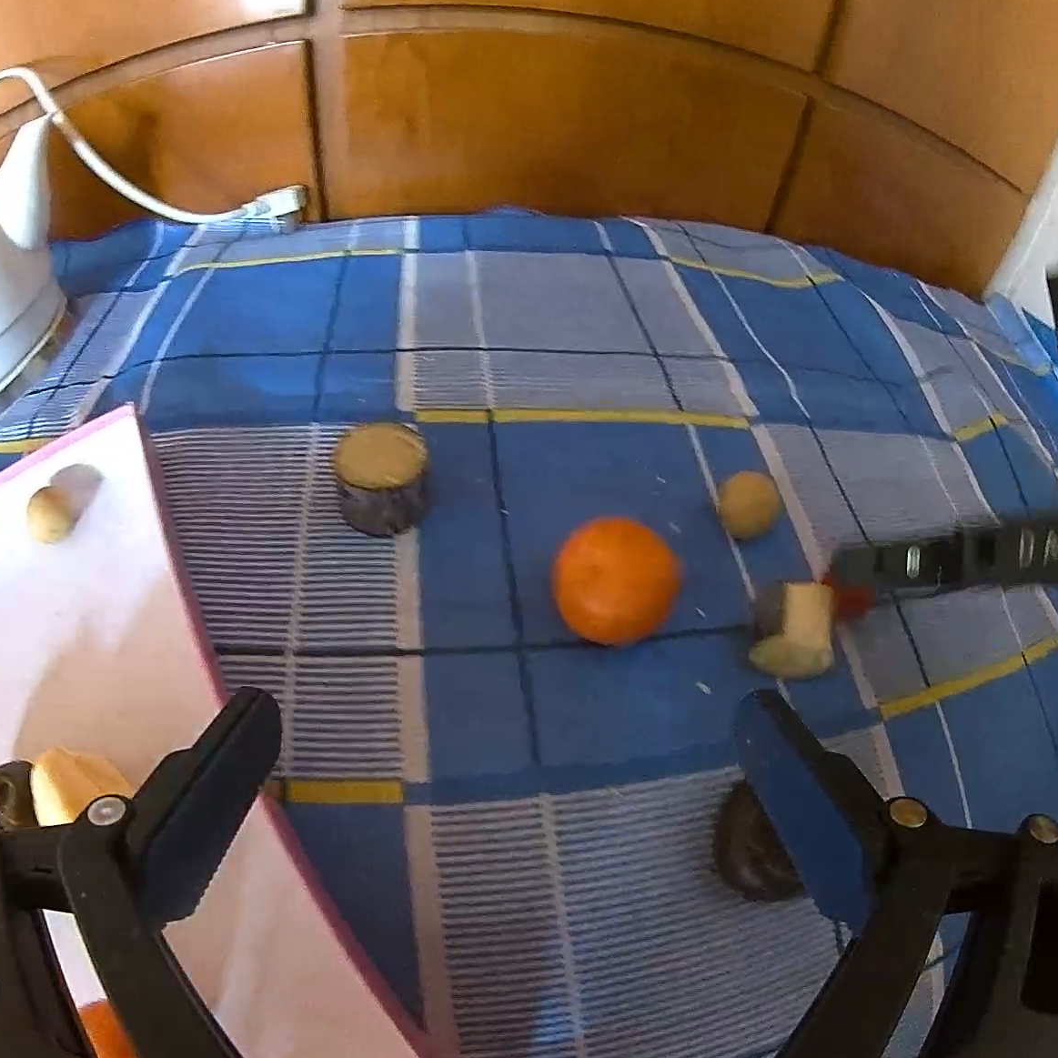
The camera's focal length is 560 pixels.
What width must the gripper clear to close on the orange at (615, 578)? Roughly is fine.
4 cm
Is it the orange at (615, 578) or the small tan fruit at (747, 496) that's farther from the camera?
The small tan fruit
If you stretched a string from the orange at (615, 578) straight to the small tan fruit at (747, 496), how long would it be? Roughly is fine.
8 cm
